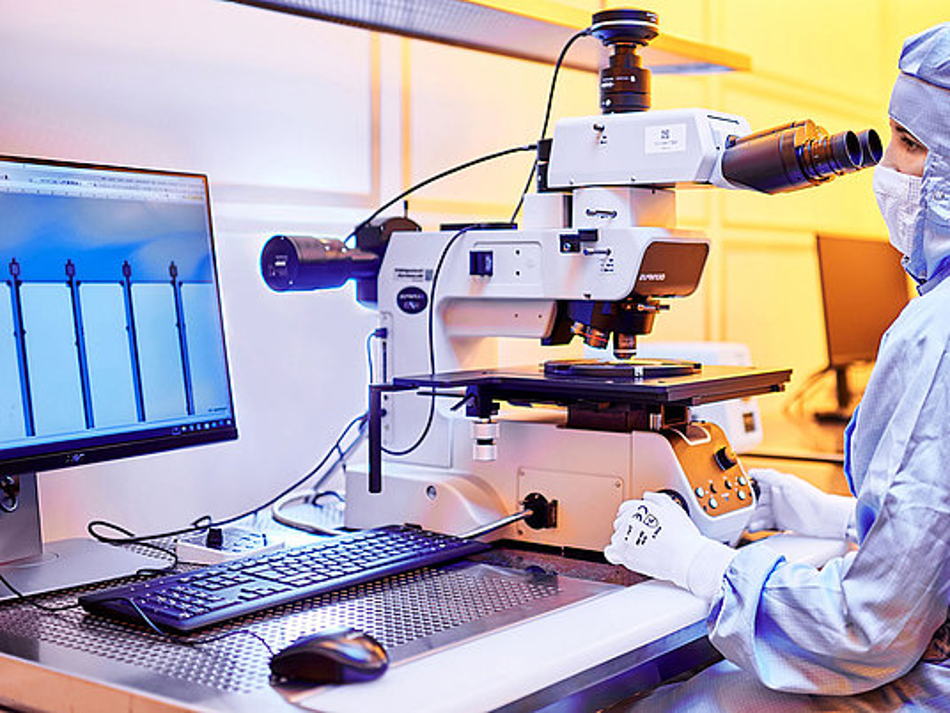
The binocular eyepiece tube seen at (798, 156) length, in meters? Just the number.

0.179

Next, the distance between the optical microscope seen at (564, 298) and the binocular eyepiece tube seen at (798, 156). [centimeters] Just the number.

33.7

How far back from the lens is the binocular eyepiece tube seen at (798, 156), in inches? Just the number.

77.7

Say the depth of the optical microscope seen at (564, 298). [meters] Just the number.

2.113

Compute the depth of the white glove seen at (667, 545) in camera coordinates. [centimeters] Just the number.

190.1

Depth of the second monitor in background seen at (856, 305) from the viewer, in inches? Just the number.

134.7

